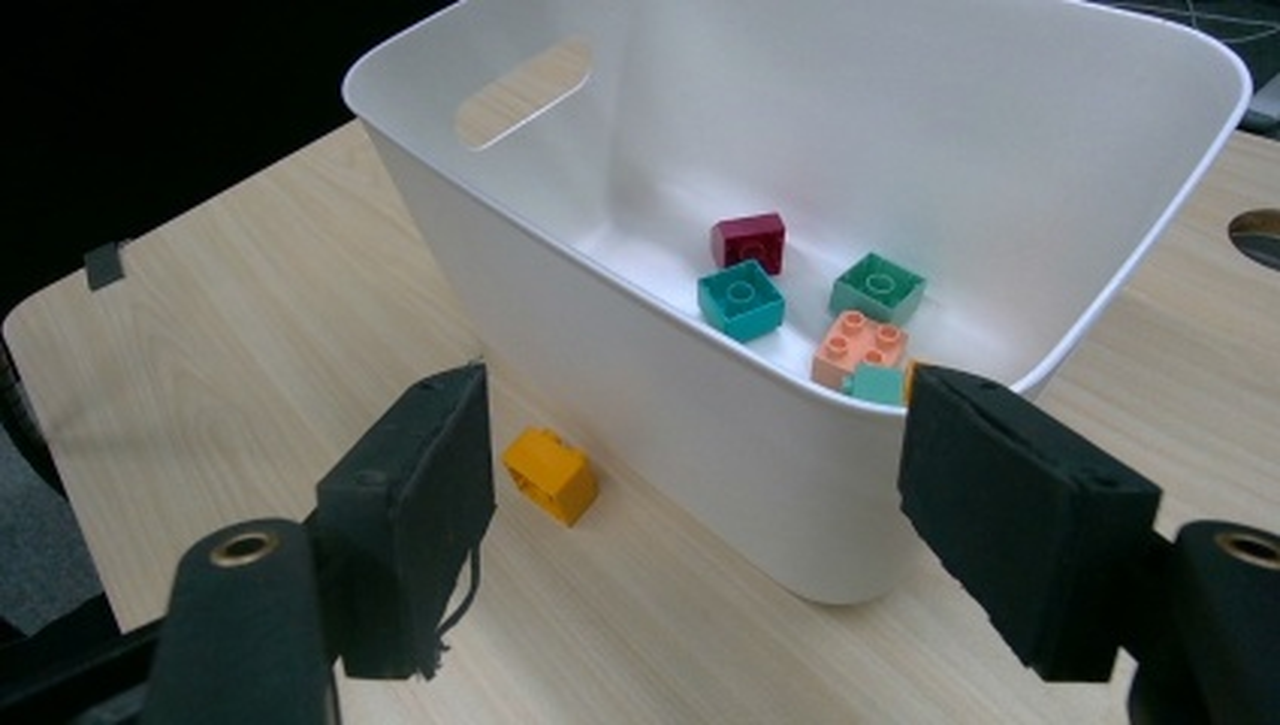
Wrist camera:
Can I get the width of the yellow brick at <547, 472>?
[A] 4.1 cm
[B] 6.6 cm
A
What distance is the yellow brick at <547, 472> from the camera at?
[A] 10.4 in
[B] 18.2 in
A
